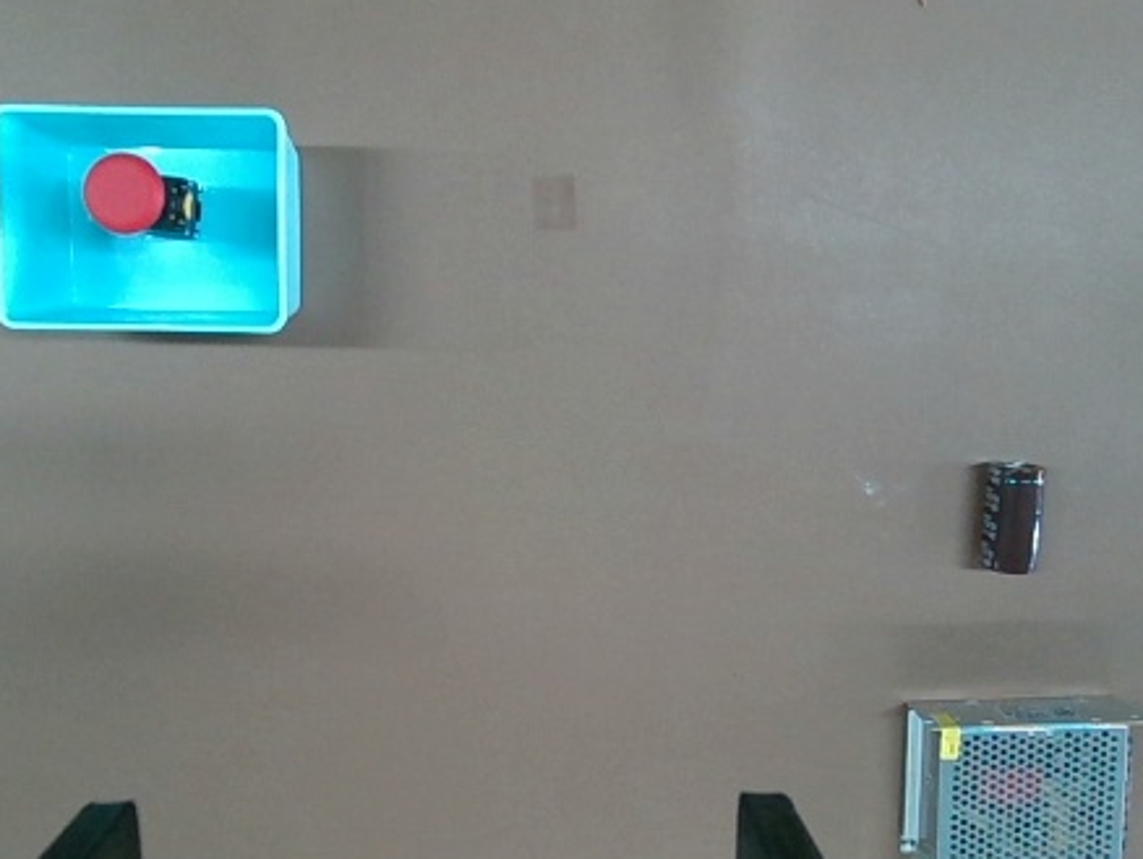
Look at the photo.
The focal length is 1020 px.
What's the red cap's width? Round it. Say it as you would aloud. four centimetres
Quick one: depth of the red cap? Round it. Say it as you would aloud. forty-nine centimetres
